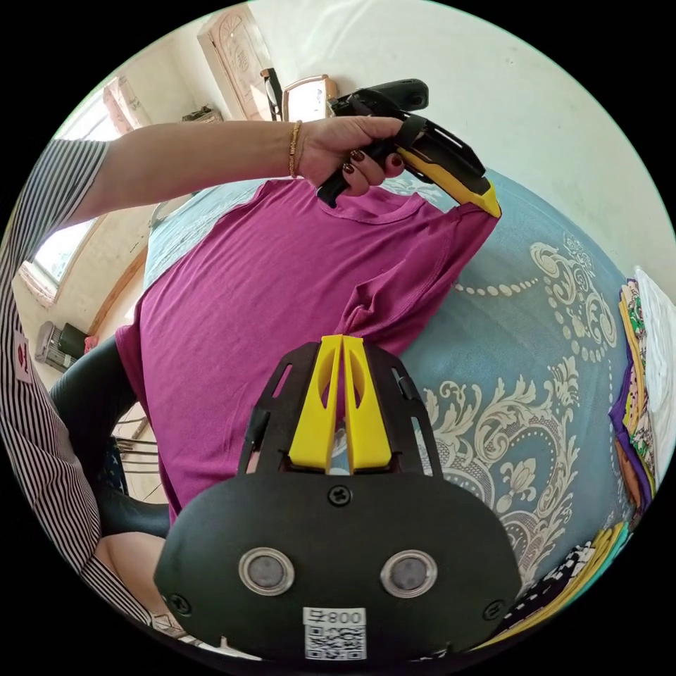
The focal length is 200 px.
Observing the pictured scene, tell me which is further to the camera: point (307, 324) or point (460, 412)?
point (307, 324)

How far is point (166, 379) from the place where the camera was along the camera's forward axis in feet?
0.859

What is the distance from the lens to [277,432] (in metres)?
0.066

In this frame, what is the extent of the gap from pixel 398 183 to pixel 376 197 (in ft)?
0.373

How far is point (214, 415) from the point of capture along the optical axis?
8.71 inches

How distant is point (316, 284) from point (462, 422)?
261mm

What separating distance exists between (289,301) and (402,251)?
7.45 inches

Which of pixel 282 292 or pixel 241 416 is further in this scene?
pixel 282 292

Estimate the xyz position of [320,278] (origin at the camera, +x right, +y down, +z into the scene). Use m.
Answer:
(-0.030, -0.098, 0.287)

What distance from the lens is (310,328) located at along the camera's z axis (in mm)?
253

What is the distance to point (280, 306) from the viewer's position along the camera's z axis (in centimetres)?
27.8

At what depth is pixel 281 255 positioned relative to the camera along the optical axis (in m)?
0.330

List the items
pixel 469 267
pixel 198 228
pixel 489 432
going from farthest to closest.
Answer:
pixel 198 228 > pixel 469 267 > pixel 489 432

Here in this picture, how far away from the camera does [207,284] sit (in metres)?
0.344

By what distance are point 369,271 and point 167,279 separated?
1.769ft

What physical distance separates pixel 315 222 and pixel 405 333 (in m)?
0.300

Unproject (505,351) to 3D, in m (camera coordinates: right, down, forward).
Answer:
(0.204, 0.009, 0.193)

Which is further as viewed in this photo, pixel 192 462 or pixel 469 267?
pixel 469 267

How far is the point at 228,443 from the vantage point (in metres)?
0.201

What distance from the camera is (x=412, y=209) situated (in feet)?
0.983

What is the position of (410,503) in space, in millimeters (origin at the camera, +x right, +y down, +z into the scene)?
(20, 44, 42)

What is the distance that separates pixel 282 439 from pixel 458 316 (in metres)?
0.246

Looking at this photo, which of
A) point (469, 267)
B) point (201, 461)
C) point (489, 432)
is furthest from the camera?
point (469, 267)
